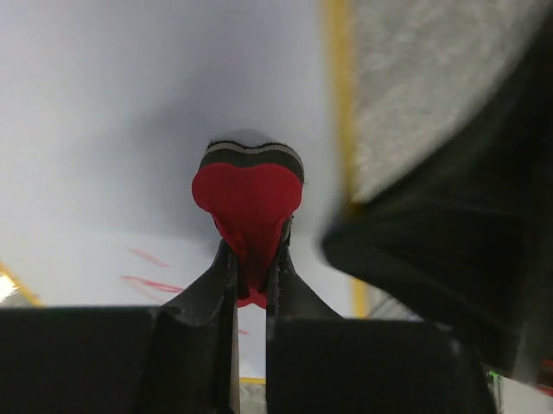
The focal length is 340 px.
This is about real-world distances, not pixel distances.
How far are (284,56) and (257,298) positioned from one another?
0.284ft

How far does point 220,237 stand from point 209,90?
0.068m

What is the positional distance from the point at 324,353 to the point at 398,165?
1.208ft

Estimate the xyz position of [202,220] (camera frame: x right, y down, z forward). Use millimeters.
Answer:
(-32, 5, 151)

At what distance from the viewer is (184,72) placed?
0.366 feet

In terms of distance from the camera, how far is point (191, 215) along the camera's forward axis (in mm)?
150

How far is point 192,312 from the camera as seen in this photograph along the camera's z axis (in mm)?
70

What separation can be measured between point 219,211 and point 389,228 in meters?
0.058

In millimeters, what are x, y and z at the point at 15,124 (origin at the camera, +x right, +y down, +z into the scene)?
(-104, -34, 135)

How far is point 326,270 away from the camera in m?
0.159

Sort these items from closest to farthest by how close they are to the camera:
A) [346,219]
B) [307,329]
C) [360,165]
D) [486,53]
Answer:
[307,329], [346,219], [360,165], [486,53]

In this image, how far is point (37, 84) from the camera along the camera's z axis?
4.79 inches

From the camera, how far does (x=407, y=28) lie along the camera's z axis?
0.313 m

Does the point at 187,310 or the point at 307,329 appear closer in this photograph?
the point at 307,329

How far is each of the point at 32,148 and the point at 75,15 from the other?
0.065 meters

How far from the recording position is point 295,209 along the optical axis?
0.376ft

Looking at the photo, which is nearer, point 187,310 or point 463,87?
point 187,310

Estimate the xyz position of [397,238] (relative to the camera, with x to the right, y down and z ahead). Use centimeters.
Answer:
(4.1, 1.0, 11.3)

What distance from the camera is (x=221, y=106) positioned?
0.386ft

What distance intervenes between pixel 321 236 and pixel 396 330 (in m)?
0.111

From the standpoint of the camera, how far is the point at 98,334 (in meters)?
0.033

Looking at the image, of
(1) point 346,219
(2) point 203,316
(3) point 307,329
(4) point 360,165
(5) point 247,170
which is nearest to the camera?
(3) point 307,329

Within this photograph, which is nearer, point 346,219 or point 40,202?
point 346,219
